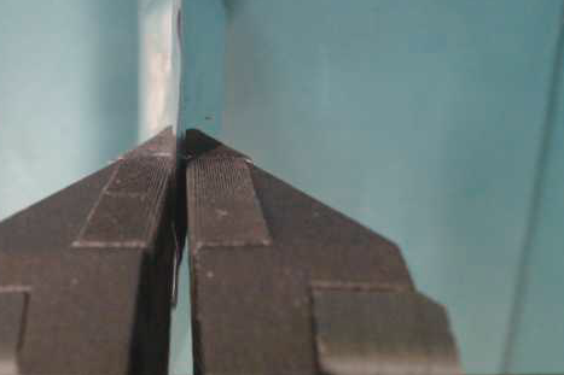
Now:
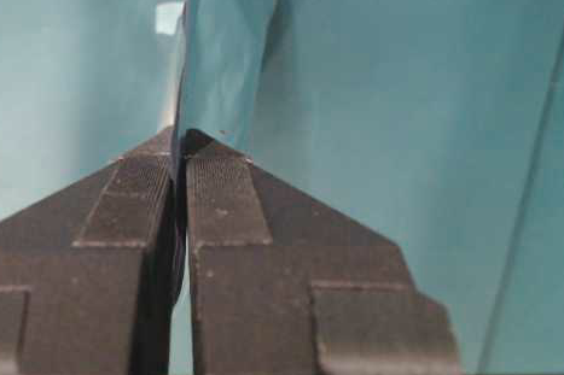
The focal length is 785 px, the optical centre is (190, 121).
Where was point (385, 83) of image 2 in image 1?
[388, 34]
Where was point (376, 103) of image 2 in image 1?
[380, 54]
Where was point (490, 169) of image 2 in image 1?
[503, 114]
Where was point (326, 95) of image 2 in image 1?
[329, 51]
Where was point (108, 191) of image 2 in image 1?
on the gripper
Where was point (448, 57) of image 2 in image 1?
[449, 3]
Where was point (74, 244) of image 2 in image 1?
on the gripper
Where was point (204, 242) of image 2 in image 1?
on the gripper
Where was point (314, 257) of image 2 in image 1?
on the gripper
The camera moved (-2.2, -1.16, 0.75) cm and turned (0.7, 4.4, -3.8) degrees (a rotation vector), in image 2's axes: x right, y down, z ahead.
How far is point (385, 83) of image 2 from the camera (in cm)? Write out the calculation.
Match in image 1: (388, 34)
Lens distortion: small
Without the rotation = (388, 34) rotated by (-0.7, -4.4, 3.8) degrees = (330, 56)
Shift in x = 330 - 385 = -55 px
Pixels from centre = 330 - 190 = 140 px
Depth = (focal length * move right - pixels from centre * move ahead) / shift = (785 * (-2.2) - 140 * 0.75) / (-55) = (-1727 - 105) / (-55) = -1832 / (-55) = 33.3 cm
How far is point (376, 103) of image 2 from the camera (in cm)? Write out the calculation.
Match in image 1: (380, 54)
Lens distortion: small
Without the rotation = (380, 54) rotated by (-0.7, -4.4, 3.8) degrees = (321, 75)
Shift in x = 321 - 376 = -55 px
Pixels from centre = 321 - 190 = 131 px
Depth = (focal length * move right - pixels from centre * move ahead) / shift = (785 * (-2.2) - 131 * 0.75) / (-55) = (-1727 - 98.25) / (-55) = -1825.25 / (-55) = 33.2 cm
